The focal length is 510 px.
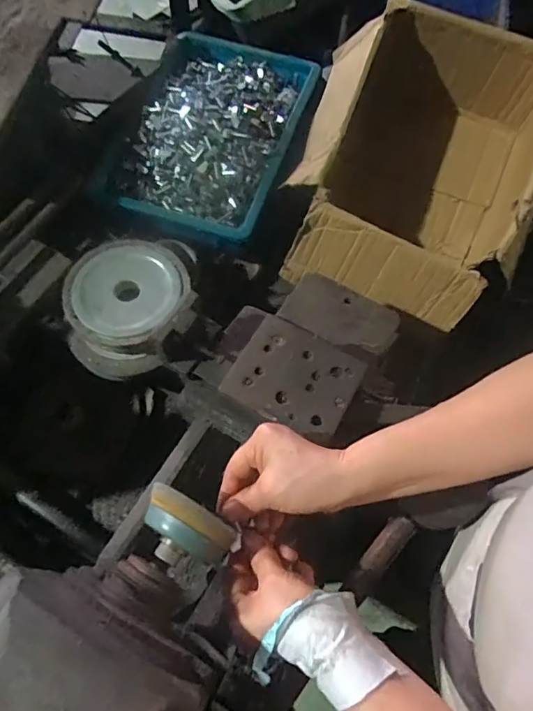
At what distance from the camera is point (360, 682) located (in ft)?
1.035

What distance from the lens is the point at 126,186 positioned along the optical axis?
75.7 centimetres

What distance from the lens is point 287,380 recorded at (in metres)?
0.469

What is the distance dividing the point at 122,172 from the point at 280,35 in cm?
50.0

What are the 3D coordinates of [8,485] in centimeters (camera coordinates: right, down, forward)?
(-32.3, 16.2, 63.5)

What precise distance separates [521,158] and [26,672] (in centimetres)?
87.7

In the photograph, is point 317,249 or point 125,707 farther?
point 317,249

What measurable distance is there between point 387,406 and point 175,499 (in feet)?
0.749

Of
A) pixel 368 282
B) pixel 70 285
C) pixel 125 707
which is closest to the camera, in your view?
pixel 125 707

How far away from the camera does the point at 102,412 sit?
0.696 m

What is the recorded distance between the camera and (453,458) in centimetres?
35.8

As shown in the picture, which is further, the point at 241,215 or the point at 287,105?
the point at 287,105

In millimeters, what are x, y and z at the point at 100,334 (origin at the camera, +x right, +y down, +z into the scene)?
(-207, -26, 632)

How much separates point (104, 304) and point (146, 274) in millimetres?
67

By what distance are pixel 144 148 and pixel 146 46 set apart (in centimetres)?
113.2

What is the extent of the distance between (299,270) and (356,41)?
13.41 inches

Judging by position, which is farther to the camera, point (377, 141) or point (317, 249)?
point (377, 141)

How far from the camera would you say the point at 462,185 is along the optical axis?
2.707 ft

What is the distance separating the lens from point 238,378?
46.2cm

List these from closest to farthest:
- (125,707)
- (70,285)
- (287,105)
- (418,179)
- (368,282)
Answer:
(125,707), (70,285), (368,282), (287,105), (418,179)

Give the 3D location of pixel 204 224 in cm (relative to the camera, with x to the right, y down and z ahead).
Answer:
(-8.8, -18.5, 72.0)

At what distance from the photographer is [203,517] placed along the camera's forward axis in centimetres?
36.3

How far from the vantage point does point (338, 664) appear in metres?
0.322
